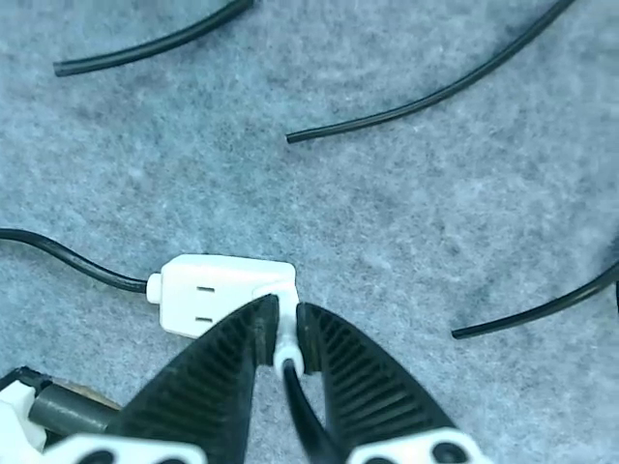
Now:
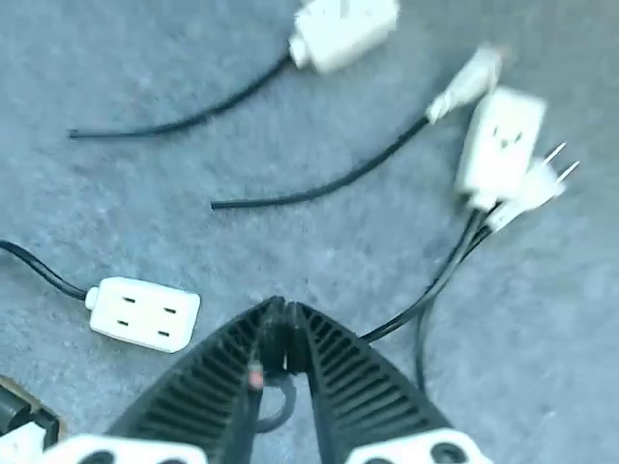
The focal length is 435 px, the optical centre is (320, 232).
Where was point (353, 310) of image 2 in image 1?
[513, 259]
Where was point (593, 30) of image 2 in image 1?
out of view
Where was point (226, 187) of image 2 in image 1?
[303, 105]
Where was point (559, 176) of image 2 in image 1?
out of view
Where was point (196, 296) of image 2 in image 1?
[289, 266]
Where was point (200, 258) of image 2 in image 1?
[284, 215]
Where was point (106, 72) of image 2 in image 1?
out of view
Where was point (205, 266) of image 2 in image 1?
[292, 224]
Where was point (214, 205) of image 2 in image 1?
[289, 138]
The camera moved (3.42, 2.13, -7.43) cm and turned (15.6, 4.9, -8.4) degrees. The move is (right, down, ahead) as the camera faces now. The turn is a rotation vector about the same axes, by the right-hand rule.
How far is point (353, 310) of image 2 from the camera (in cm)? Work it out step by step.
In image 1: (513, 259)
Lens distortion: small
Without the rotation = (513, 259) rotated by (-15.6, -4.9, 8.4) degrees = (466, 407)
Parallax in x = 466 - 353 = 113 px
Pixels from centre = 466 - 320 = 146 px
Depth = (focal length * move right - pixels from centre * move ahead) / parallax = (435 * 3.42 - 146 * (-7.43)) / 113 = (1487.7 - (-1084.78)) / 113 = 2572.48 / 113 = 22.8 cm
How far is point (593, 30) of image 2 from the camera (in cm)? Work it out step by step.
In image 1: out of view, so can't triangulate
Depth by eye: about 23.0 cm
